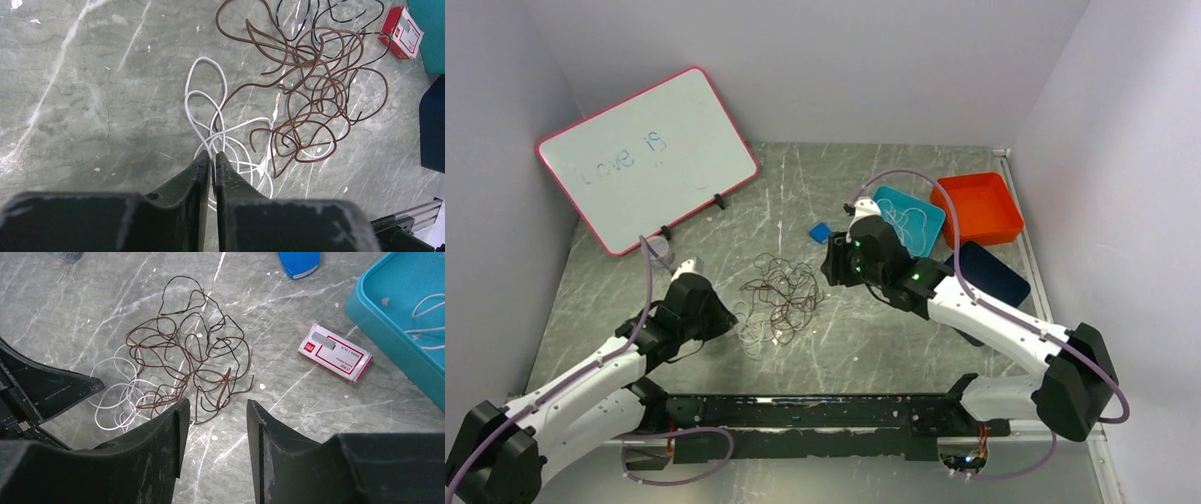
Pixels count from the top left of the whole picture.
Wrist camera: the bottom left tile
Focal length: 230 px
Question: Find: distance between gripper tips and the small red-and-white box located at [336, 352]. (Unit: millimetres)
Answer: 171

